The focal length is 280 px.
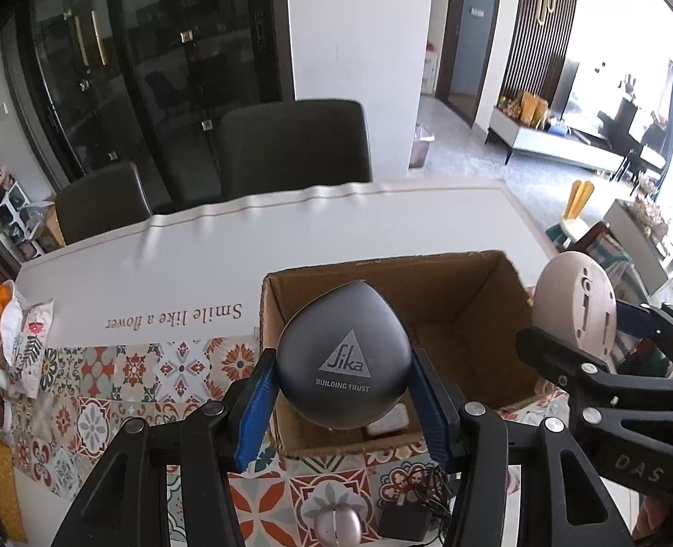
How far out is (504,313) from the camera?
0.249 meters

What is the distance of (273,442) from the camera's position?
159 mm

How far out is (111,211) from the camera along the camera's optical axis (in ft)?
1.705

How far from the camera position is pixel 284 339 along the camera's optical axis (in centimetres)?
10.3

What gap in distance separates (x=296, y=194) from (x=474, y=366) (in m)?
0.428

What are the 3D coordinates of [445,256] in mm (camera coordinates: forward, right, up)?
(243, 99, 16)

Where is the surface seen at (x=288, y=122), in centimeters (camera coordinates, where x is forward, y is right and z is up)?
(60.1, -11.4, 36.0)

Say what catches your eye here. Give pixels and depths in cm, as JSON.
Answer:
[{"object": "dark grey rounded Sika case", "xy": [344, 354], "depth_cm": 9.6}, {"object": "open cardboard box", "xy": [462, 292], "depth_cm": 29.2}]

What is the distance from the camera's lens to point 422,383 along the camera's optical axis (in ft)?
0.298

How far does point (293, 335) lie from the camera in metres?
0.102

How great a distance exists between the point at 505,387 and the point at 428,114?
9.765 ft

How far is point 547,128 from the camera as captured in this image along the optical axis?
166.3 cm

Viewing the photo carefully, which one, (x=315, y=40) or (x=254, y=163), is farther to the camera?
(x=315, y=40)

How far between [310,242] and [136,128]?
1.397m

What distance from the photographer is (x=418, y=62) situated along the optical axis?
0.993m

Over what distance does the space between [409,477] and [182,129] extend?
62.82 inches

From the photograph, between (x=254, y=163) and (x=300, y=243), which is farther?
(x=254, y=163)

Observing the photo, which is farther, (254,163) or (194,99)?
(194,99)
